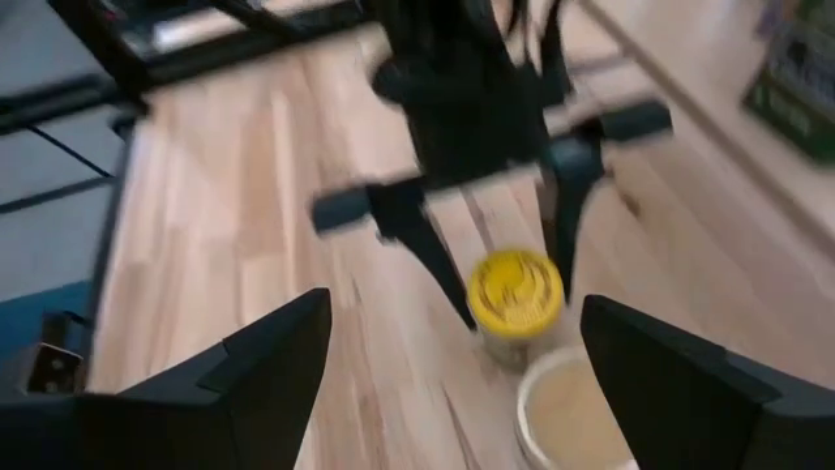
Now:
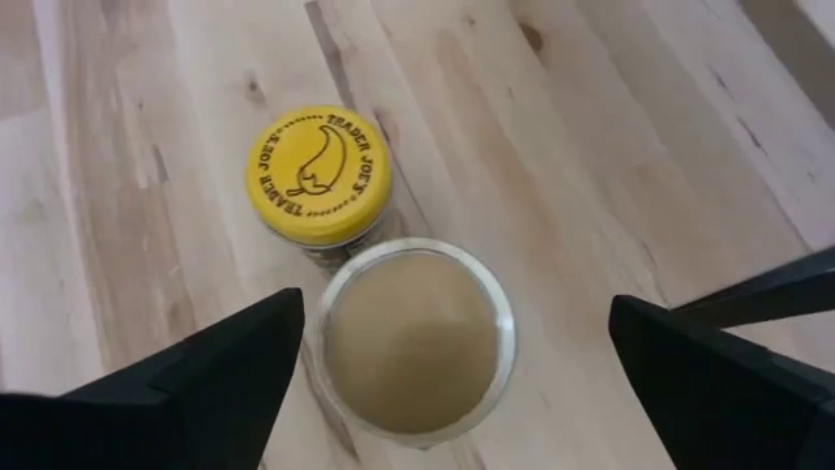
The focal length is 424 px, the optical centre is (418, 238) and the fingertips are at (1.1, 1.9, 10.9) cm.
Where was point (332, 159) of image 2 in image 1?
[525, 285]
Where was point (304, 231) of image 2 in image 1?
[506, 332]
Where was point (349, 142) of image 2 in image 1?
[535, 275]
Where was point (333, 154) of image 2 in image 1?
[527, 282]
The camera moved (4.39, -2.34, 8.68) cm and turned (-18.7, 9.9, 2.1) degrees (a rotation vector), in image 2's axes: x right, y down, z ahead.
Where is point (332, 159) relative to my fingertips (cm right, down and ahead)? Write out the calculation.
Match in image 1: (525, 285)
Lens distortion: small
Without the rotation = (525, 285) rotated by (18.7, -9.9, -2.1) degrees = (449, 143)
Disparity in x = 449 - 332 = 117 px
Pixels from centre = 449 - 418 = 31 px
Depth = (focal length · move right - pixels from centre · move ahead) / disparity = (424 · 4.39 - 31 · 8.68) / 117 = (1861.36 - 269.08) / 117 = 1592.28 / 117 = 13.6 cm
Right of the camera = (x - centre x) · depth / focal length = (332 - 418) · 13.6 / 424 = -2.8 cm
Down from the camera = (y - centre y) · depth / focal length = (159 - 238) · 13.6 / 424 = -2.5 cm
Offset = (right, down, depth) - fingertips = (-2.8, -2.5, 13.6) - (1.1, 1.9, 10.9) = (-3.9, -4.4, 2.7) cm
Between the fingers? no
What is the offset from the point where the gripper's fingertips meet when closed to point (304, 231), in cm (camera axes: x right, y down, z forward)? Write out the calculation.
Match in image 1: (506, 332)
Lens distortion: small
Without the rotation = (506, 332) rotated by (18.7, -9.9, -2.1) degrees = (431, 189)
Disparity in x = 431 - 304 = 127 px
Pixels from centre = 431 - 418 = 13 px
Depth = (focal length · move right - pixels from centre · move ahead) / disparity = (424 · 4.39 - 13 · 8.68) / 127 = (1861.36 - 112.84) / 127 = 1748.52 / 127 = 13.8 cm
Right of the camera = (x - centre x) · depth / focal length = (304 - 418) · 13.8 / 424 = -3.7 cm
Down from the camera = (y - centre y) · depth / focal length = (231 - 238) · 13.8 / 424 = -0.2 cm
Offset = (right, down, depth) - fingertips = (-3.7, -0.2, 13.8) - (1.1, 1.9, 10.9) = (-4.8, -2.1, 2.9) cm
Between the fingers? no
